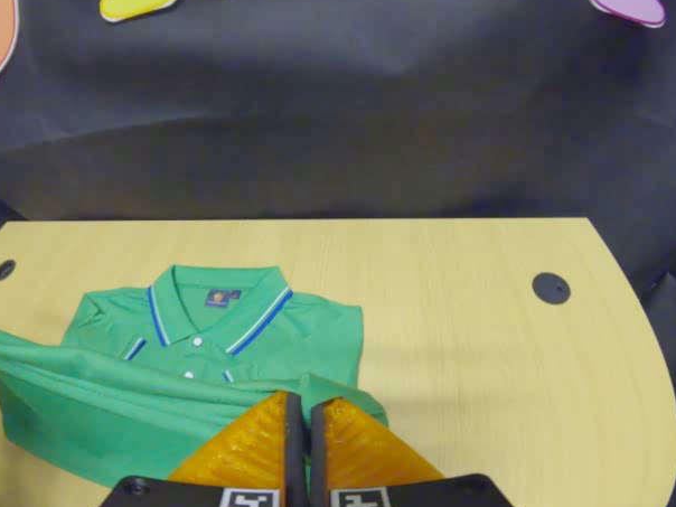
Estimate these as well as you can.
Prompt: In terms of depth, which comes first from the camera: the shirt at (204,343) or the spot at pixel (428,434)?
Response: the spot at pixel (428,434)

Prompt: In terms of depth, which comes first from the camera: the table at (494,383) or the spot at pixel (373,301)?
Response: the table at (494,383)

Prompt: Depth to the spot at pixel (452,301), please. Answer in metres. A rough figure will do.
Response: 0.39 m

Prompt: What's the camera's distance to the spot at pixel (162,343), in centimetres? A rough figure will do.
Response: 35 cm

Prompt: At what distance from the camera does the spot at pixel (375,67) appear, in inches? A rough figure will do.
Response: 13 in

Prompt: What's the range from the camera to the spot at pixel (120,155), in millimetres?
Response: 413 mm

